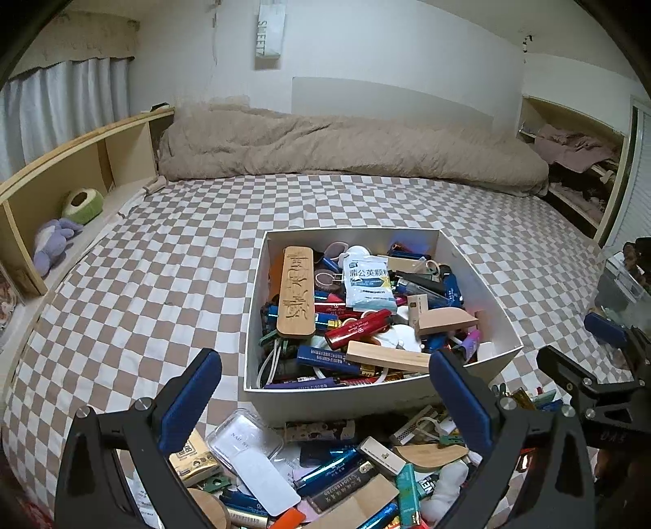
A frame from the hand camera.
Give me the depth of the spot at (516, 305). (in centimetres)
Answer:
41.3 cm
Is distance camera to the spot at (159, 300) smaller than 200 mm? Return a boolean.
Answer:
false
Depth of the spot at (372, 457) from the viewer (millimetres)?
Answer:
207 mm
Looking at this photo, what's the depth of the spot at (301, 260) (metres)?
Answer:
0.355 m
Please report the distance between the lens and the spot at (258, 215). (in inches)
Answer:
25.2 in
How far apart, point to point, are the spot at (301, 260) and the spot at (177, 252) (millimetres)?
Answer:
331 mm
